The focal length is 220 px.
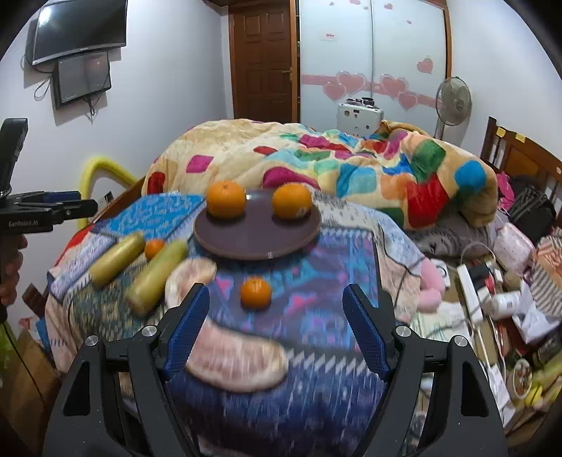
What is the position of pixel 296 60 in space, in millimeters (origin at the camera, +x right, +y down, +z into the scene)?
(202, -1585, 1529)

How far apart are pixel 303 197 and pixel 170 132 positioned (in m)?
1.862

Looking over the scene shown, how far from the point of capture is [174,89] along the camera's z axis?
1508mm

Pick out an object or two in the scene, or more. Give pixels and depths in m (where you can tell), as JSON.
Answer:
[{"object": "power strip", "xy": [471, 291]}, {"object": "dark round plate", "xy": [256, 239], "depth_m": 0.315}]

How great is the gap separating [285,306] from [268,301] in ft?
0.070

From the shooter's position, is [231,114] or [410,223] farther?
[231,114]

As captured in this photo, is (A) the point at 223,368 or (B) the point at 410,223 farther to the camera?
(B) the point at 410,223

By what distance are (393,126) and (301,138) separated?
481 mm

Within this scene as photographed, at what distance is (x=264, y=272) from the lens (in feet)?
0.884

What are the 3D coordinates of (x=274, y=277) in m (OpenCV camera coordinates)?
(0.000, 0.054, 0.262)

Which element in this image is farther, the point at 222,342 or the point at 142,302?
the point at 142,302

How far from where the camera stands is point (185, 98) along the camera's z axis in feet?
5.619

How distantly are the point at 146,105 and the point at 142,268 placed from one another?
1658 millimetres

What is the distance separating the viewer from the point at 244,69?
2.178 meters

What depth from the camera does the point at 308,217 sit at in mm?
340

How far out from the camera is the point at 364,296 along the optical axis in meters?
0.095

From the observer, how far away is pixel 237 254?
26.6 centimetres

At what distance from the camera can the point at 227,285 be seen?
25.2 centimetres
